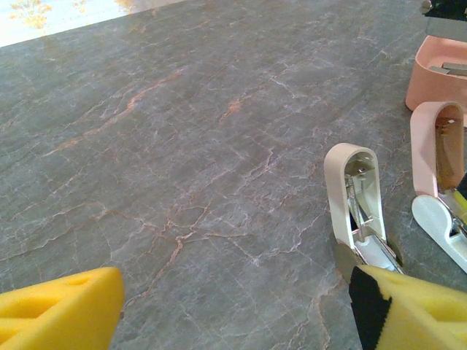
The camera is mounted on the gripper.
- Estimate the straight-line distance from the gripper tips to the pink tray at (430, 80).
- Around 23.6 cm.
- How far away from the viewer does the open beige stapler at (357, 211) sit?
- Around 15.3 cm.
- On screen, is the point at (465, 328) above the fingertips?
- No.
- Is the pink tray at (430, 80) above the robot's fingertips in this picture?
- Yes.
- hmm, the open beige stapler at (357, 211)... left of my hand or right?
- Right.
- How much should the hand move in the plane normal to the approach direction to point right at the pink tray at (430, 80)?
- 15.7 cm right, then 4.1 cm up.
